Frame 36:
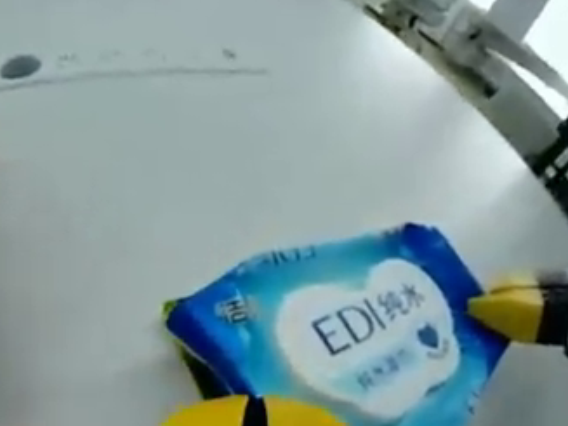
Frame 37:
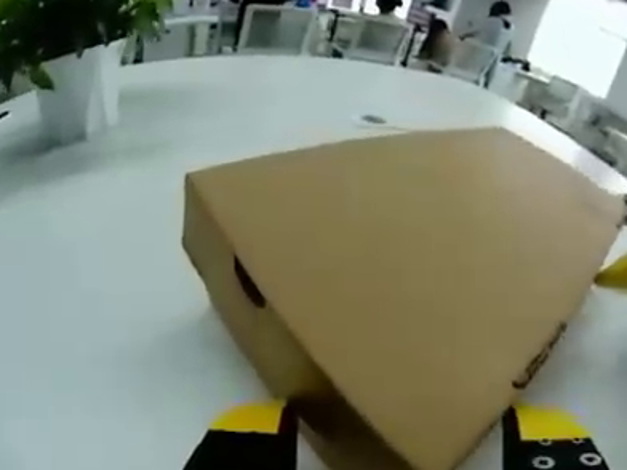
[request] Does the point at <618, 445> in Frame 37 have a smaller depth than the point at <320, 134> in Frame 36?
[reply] Yes
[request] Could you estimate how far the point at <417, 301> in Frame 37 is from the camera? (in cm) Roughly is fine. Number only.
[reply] 10
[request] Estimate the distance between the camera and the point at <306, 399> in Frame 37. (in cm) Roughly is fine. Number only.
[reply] 10
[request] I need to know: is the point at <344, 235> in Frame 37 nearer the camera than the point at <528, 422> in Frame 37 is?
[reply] No
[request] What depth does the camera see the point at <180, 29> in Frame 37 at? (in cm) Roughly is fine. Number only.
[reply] 238
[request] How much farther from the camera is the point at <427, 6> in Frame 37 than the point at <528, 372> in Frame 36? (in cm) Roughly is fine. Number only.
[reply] 267
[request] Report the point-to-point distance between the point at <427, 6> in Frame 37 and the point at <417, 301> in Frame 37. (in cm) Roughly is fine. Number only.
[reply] 393
